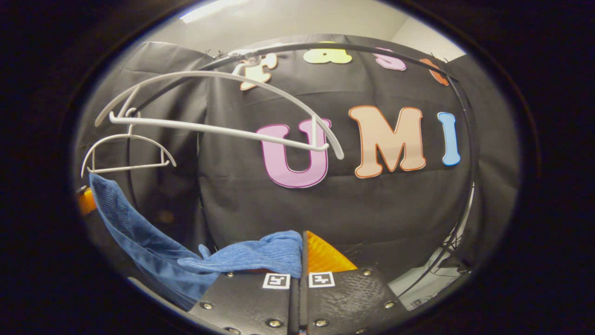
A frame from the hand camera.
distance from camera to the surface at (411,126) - 18.0 in
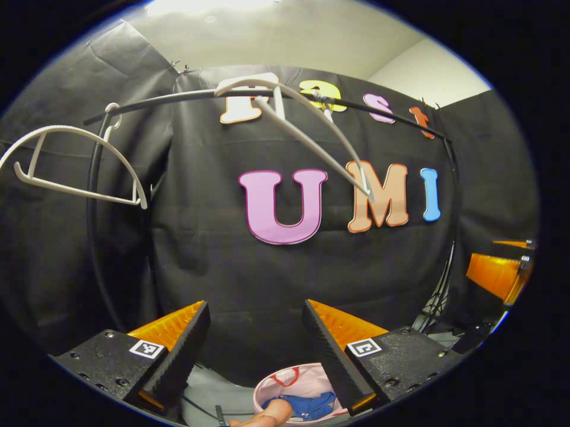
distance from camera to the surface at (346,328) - 3.8 in
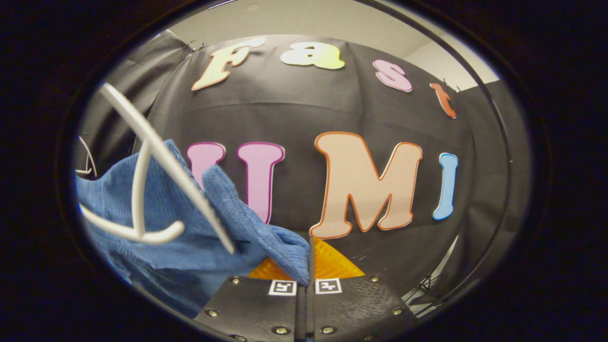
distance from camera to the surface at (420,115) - 16.1 in
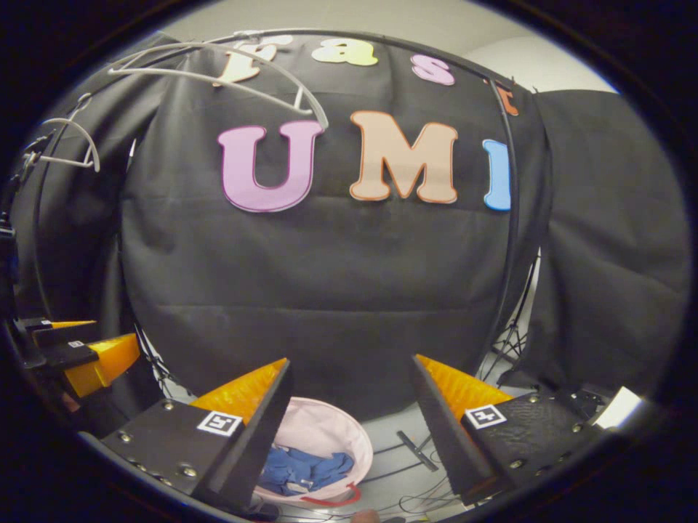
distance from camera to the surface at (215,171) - 20.8 in
